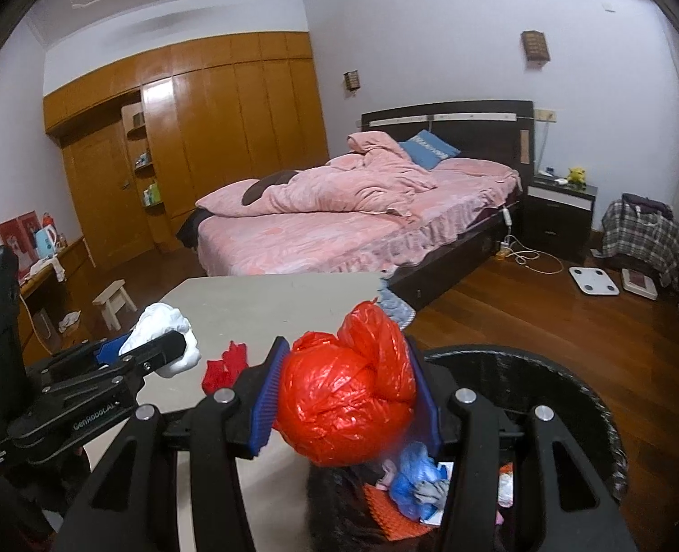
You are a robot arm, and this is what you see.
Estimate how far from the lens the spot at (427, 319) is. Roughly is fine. 117 centimeters
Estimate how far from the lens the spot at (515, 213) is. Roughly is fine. 152 centimeters
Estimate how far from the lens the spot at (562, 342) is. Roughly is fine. 85 centimeters
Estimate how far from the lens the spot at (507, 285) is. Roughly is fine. 127 centimeters
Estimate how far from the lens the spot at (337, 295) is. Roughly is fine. 54 centimeters
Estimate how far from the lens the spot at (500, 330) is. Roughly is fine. 102 centimeters
